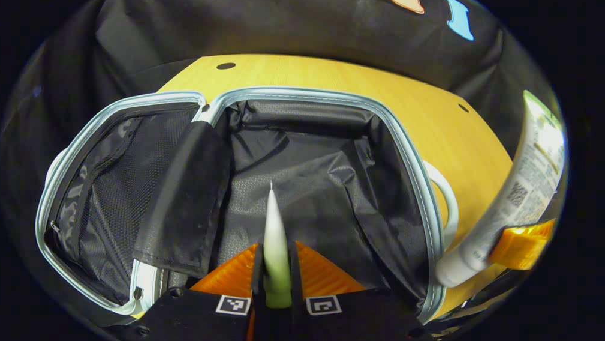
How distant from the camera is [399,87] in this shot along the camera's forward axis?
511 mm

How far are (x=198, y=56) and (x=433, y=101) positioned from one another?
838mm

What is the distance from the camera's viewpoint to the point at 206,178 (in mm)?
157

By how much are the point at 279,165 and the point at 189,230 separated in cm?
13.1

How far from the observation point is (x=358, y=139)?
26.3 cm

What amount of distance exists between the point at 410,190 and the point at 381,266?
0.09 m

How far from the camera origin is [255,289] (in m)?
0.08

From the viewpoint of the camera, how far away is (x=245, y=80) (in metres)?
0.40

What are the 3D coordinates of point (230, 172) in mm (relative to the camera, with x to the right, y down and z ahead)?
(-80, 2, 204)

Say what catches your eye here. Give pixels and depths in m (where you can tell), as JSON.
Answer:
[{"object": "small suitcase", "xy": [315, 190], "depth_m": 0.208}, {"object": "white-and-green tube", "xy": [276, 232], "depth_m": 0.126}, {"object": "suitcase lid", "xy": [99, 190]}]

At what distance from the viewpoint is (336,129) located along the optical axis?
25.5 cm

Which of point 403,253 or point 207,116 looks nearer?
point 403,253

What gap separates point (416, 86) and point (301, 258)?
74.7 centimetres

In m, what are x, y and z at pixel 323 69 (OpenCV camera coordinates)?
(0.070, -0.332, 0.491)

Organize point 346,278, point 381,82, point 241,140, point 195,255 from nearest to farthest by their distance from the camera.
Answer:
point 346,278 < point 195,255 < point 241,140 < point 381,82

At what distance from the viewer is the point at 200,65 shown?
1.494 ft

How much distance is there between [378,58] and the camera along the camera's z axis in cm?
52.3

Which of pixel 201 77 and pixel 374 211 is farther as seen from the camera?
pixel 201 77
